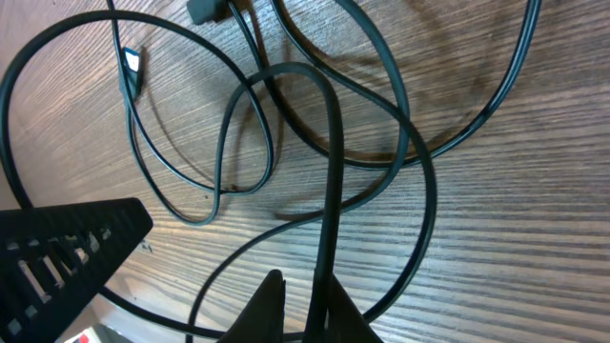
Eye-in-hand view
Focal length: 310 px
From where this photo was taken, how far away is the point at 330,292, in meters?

0.076 meters

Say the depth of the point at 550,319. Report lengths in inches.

5.0 inches

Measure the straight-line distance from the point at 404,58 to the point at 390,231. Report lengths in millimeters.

82 millimeters

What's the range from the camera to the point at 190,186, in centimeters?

24.7 centimeters

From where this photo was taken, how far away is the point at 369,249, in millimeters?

167 millimeters

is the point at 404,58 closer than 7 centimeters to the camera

no

